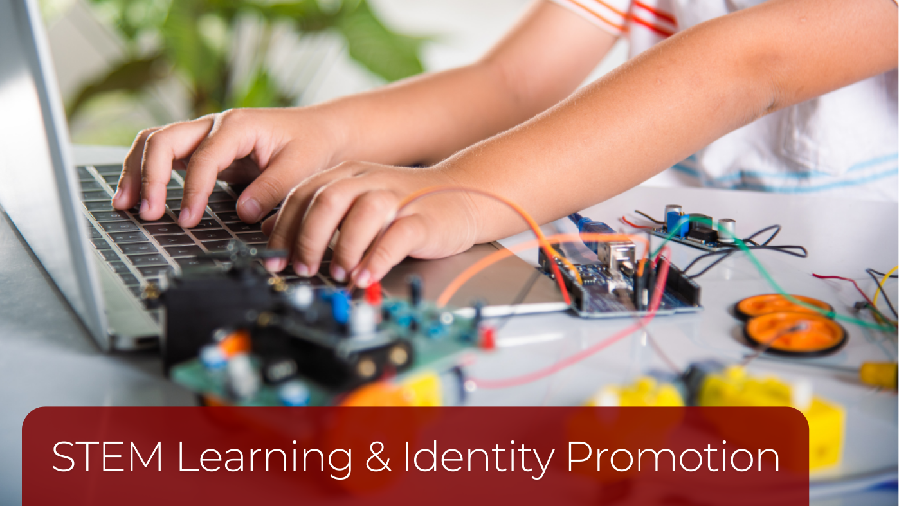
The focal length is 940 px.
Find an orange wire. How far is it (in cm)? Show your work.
Position in the image: (483, 193)
Opposite edges: (388, 220), (575, 269)
Span in the image = sqrt((575 - 388)^2 + (269 - 220)^2) = 193 px
Real span: about 9.0 cm
Distance = focal length * real span / span in the image = 940 * 9.0 / 193 = 43.8 cm
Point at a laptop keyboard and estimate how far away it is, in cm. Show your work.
Position in the image: (158, 235)
Opposite edges: (86, 221), (266, 241)
Span in the image = sqrt((266 - 86)^2 + (241 - 221)^2) = 181 px
Real span: about 9.7 cm
Distance = focal length * real span / span in the image = 940 * 9.7 / 181 = 50.4 cm
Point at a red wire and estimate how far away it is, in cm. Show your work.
Position in the image: (591, 349)
Opposite edges: (478, 386), (667, 279)
Span in the image = sqrt((667 - 478)^2 + (386 - 279)^2) = 217 px
Real span: about 8.7 cm
Distance = focal length * real span / span in the image = 940 * 8.7 / 217 = 37.7 cm
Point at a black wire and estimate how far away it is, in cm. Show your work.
Position in the image: (735, 250)
Opposite edges: (683, 270), (804, 247)
Span in the image = sqrt((804 - 683)^2 + (270 - 247)^2) = 123 px
Real span: about 6.6 cm
Distance = focal length * real span / span in the image = 940 * 6.6 / 123 = 50.4 cm
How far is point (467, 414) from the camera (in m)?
0.336
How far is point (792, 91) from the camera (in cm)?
53.0
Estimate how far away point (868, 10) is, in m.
0.517
